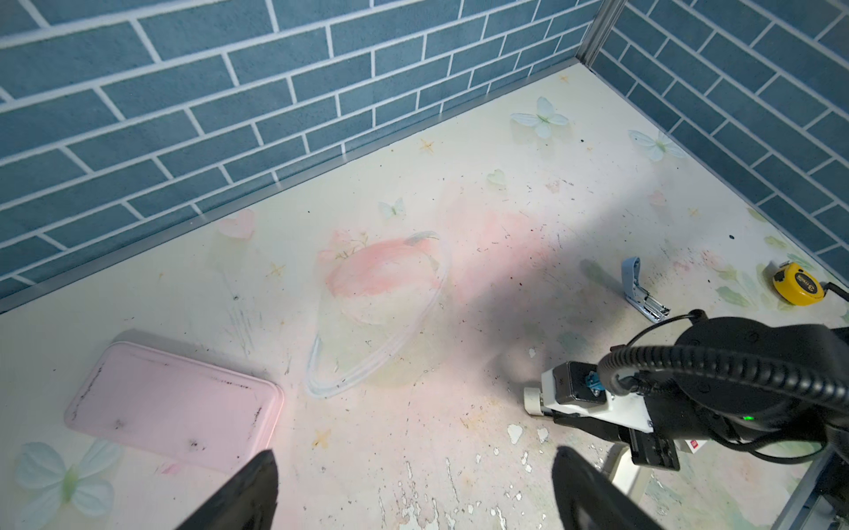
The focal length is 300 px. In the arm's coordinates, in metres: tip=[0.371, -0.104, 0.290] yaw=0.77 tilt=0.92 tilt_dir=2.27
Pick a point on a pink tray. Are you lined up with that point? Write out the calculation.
Pink tray: pixel (174, 403)
Spot straight below the gripper: (388, 449)
Offset right in the picture ≈ -0.231 m
Offset up in the picture ≈ 0.044 m
Picture right, in the arm's axes = (cos(yaw), sin(yaw)) = (cos(0.77), sin(0.77)) = (0.718, 0.696)
Picture up, in the arm's axes = (-sin(yaw), cos(yaw)) = (-0.696, 0.718)
Move = offset right × picture right + offset up × picture up = -0.231 × (0.718, 0.696) + 0.044 × (-0.696, 0.718) = (-0.196, -0.129) m
New position = tip + move = (0.371, -0.104) + (-0.196, -0.129) = (0.175, -0.233) m
Distance to move = √((-0.196)² + (-0.129)²) = 0.235 m
Lined up (within 0.02 m)? 0.235 ≥ 0.02, so no
